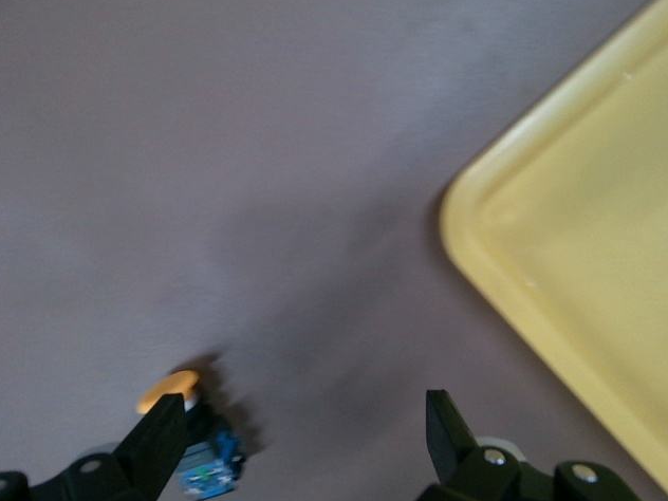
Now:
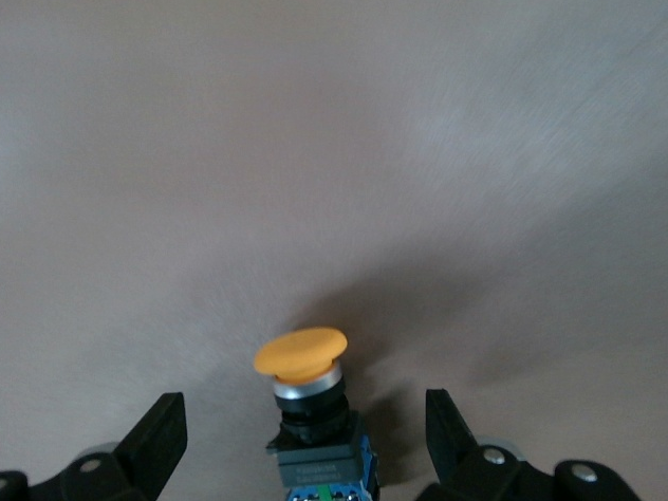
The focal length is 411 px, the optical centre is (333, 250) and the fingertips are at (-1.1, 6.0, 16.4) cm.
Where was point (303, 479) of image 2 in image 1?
[185, 466]
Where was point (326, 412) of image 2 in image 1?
[194, 421]
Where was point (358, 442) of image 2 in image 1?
[215, 437]
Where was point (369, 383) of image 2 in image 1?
[223, 395]
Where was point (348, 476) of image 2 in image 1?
[209, 459]
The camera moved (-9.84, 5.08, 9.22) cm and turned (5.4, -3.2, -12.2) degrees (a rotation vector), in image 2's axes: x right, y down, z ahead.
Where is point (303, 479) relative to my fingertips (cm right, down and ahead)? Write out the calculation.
Match in image 1: (185, 466)
Lens distortion: small
Without the rotation = (185, 466) rotated by (-5.4, 3.2, 12.2) degrees = (156, 477)
Shift in x = 156 - 303 = -147 px
Pixels from centre = 156 - 333 = -177 px
Depth = (focal length * move right - pixels from centre * move ahead) / shift = (411 * (-9.84) - (-177) * 9.22) / (-147) = (-4044.24 - (-1631.94)) / (-147) = -2412.3 / (-147) = 16.4 cm
Right of the camera ~ -1.2 cm
Down from the camera ~ 9.3 cm
From the fingertips = (right, down, depth) - fingertips = (-1.2, 9.3, 16.4) - (-1.1, 6.0, 16.4) = (-0.1, 3.3, 0.0) cm
Between the fingers? no
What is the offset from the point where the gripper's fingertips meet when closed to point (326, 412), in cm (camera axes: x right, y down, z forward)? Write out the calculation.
Match in image 1: (194, 421)
Lens distortion: small
Without the rotation = (194, 421) rotated by (-5.4, 3.2, 12.2) degrees = (176, 432)
Shift in x = 176 - 326 = -150 px
Pixels from centre = 176 - 333 = -157 px
Depth = (focal length * move right - pixels from centre * move ahead) / shift = (411 * (-9.84) - (-157) * 9.22) / (-150) = (-4044.24 - (-1447.54)) / (-150) = -2596.7 / (-150) = 17.3 cm
Right of the camera = (x - centre x) * depth / focal length = (326 - 333) * 17.3 / 411 = -0.3 cm
Down from the camera = (y - centre y) * depth / focal length = (412 - 250) * 17.3 / 411 = 6.8 cm
From the fingertips = (right, down, depth) - fingertips = (-0.3, 6.8, 17.3) - (-1.1, 6.0, 16.4) = (0.8, 0.8, 0.9) cm
Between the fingers? maybe
